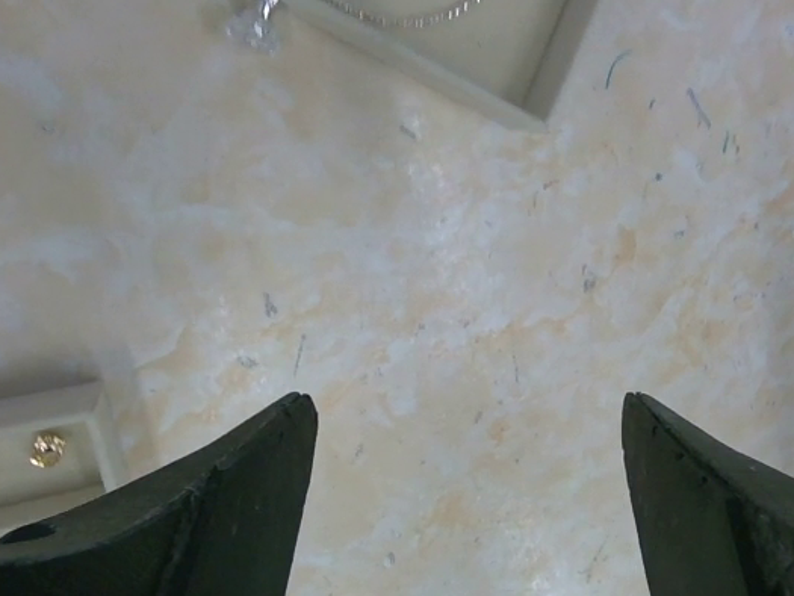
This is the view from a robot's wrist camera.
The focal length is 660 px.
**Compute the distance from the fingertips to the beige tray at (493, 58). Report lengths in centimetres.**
17.8 centimeters

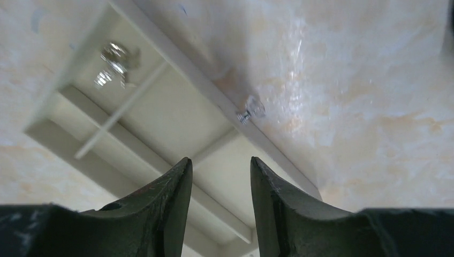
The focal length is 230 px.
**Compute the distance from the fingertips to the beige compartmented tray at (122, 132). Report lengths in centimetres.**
10.9 centimeters

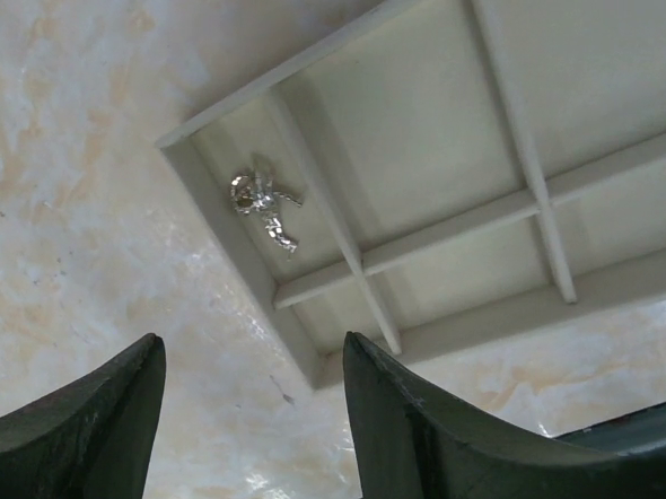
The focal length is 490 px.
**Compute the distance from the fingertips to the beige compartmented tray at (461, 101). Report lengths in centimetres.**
11.8 centimeters

